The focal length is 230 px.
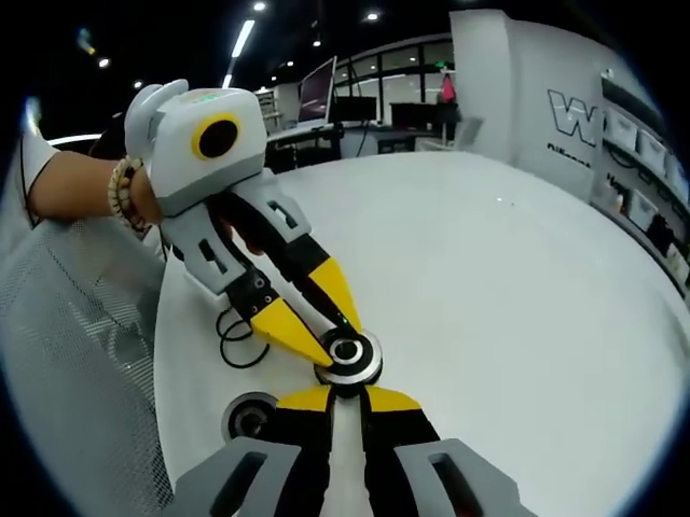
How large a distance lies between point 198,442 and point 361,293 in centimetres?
17.6

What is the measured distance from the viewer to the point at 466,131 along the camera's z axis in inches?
58.20

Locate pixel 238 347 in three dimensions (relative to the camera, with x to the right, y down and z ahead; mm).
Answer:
(-85, 58, 156)

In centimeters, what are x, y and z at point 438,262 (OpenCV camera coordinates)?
(9.2, -1.0, 22.1)

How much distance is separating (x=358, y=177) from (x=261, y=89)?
5.108 m

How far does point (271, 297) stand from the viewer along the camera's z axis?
0.383ft

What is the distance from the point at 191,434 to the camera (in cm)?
9.6

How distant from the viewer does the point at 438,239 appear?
0.254 meters

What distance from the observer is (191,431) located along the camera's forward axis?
0.098m

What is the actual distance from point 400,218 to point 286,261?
0.691ft

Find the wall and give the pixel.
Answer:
(571, 115)

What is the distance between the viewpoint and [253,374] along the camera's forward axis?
13.8 cm

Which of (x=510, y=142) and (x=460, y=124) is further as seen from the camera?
(x=460, y=124)

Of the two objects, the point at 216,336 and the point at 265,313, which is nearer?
the point at 265,313

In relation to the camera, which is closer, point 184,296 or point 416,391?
point 416,391

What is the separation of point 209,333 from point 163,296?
0.356 ft

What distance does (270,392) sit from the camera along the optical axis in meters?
0.128

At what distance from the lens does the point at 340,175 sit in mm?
486
